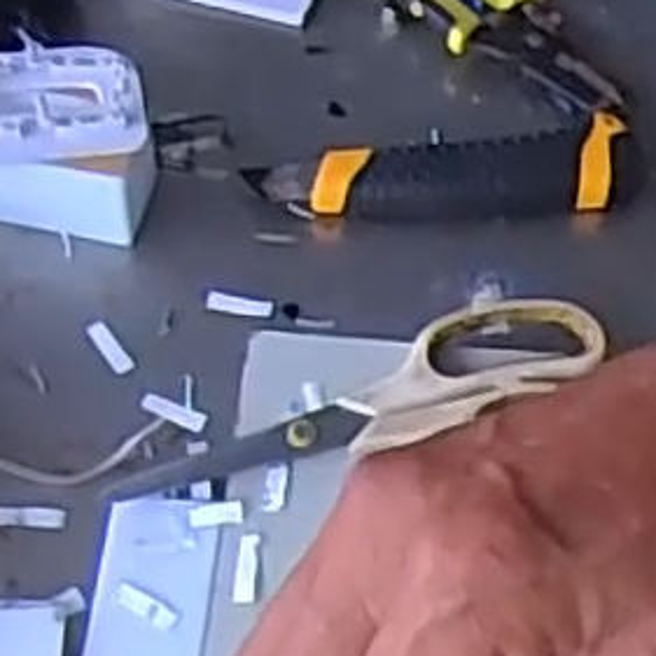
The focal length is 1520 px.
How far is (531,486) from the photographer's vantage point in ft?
0.880

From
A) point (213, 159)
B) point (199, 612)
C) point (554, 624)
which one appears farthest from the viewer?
point (213, 159)

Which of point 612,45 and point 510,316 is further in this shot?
point 612,45

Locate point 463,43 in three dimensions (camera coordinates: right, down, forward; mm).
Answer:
(60, -125, 664)

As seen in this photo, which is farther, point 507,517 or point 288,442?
point 288,442

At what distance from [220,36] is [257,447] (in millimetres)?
226

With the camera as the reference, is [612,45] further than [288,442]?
Yes

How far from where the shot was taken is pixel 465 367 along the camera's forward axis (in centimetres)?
56.8

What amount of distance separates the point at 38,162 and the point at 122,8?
0.139m

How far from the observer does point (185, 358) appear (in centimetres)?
58.9

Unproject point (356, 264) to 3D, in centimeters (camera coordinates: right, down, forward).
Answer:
(1.1, -2.5, 61.0)

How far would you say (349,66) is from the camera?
678 mm

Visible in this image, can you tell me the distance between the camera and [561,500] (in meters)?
0.267

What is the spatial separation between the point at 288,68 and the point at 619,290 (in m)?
0.184

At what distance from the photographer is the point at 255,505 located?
21.42 inches

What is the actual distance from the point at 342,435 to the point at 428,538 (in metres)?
0.292

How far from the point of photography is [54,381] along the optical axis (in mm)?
579

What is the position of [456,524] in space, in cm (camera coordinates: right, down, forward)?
(2.2, 3.4, 26.4)

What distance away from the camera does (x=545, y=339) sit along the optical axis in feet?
1.897

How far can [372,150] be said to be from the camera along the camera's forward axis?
63.0 centimetres

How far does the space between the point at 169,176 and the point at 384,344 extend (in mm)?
125

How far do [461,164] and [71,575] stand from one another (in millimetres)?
227

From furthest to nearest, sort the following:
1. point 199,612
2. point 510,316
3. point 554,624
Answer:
point 510,316 > point 199,612 > point 554,624
